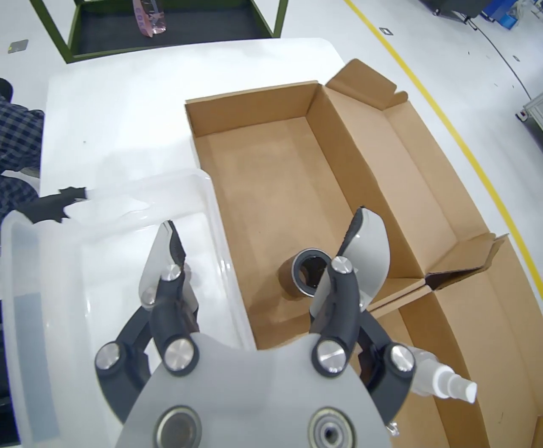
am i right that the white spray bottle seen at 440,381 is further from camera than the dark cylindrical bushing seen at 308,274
No.
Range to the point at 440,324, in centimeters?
Approx. 21.9 centimeters.
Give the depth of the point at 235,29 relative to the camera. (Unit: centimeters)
Approx. 73.0 centimeters.
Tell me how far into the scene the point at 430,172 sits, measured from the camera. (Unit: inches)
Approx. 14.8 inches.
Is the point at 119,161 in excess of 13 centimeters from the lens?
Yes.
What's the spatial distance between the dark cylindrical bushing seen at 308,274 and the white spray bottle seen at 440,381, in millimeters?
Approx. 154 millimeters.
